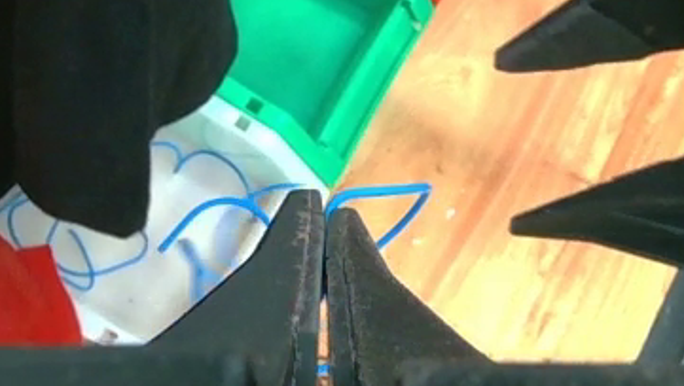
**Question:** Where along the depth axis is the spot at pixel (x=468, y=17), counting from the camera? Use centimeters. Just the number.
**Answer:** 49.6

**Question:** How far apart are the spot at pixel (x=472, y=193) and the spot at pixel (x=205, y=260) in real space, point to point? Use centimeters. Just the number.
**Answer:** 15.8

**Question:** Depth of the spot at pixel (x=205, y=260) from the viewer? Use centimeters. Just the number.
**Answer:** 44.1

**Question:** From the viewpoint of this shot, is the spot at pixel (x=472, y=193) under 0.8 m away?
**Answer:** yes

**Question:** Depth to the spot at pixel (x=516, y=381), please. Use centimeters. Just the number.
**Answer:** 3.5

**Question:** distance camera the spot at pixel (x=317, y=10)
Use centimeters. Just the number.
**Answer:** 47.3

